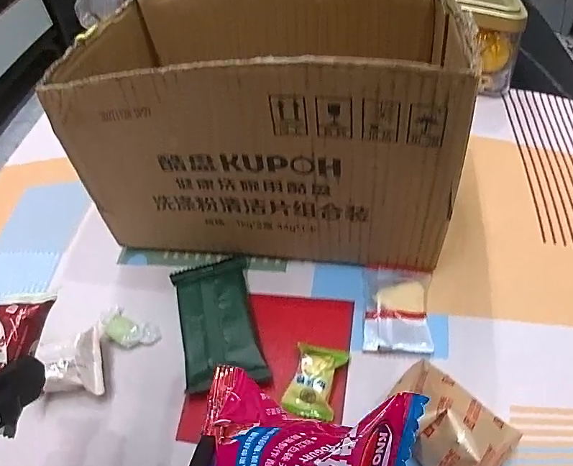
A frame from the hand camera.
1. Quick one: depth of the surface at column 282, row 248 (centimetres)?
29.9
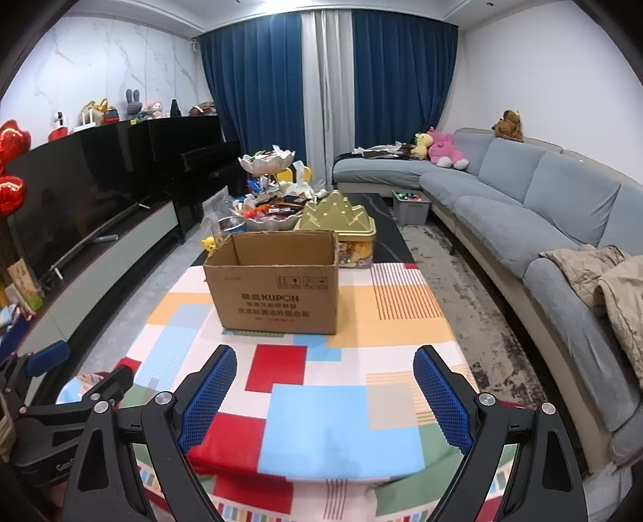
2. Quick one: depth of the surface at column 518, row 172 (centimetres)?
129.8
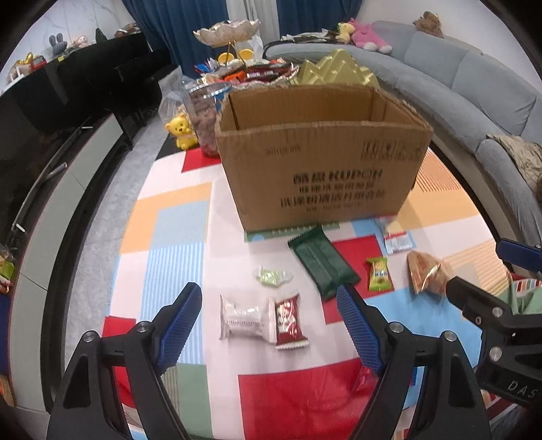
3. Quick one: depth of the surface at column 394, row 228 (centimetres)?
25.9
